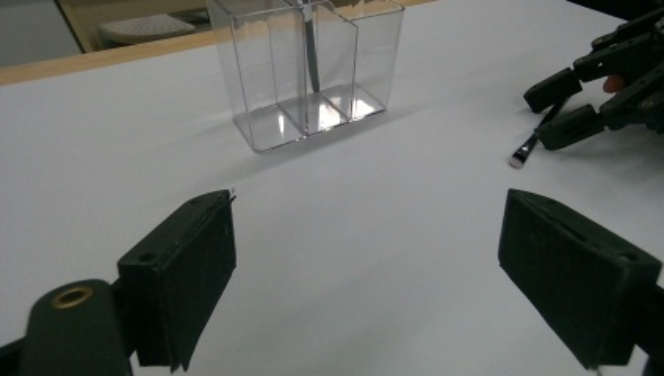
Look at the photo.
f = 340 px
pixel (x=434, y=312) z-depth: 18 centimeters
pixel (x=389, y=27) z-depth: 25 centimeters
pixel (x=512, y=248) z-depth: 9 centimeters
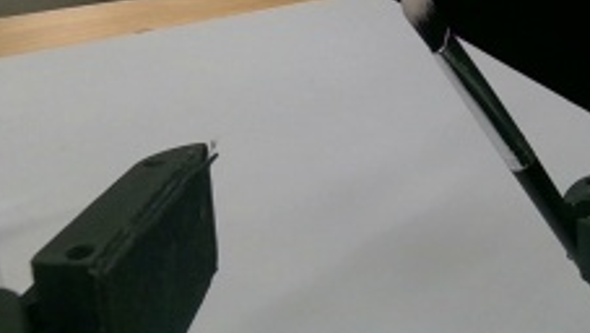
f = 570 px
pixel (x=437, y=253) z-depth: 31 centimeters
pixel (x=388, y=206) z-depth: 34 centimeters
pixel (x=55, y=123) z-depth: 36 centimeters
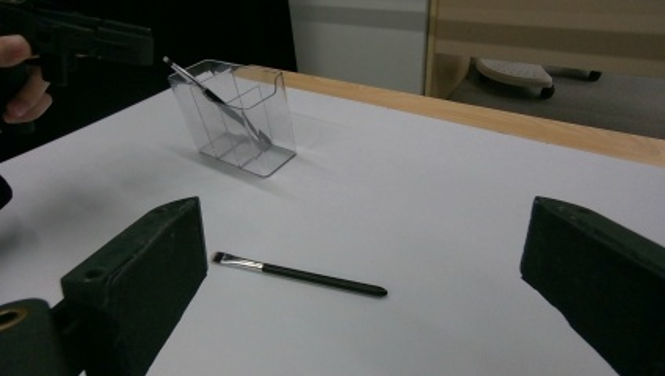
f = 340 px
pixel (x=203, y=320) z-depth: 25 centimeters
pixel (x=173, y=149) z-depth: 45 centimeters
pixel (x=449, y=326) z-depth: 23 centimeters
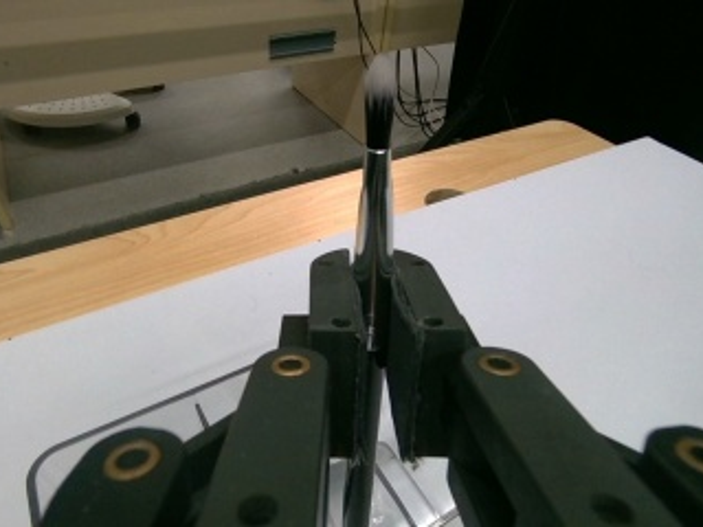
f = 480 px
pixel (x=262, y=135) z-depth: 171 centimeters
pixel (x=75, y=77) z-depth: 111 centimeters
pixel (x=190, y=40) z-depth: 119 centimeters
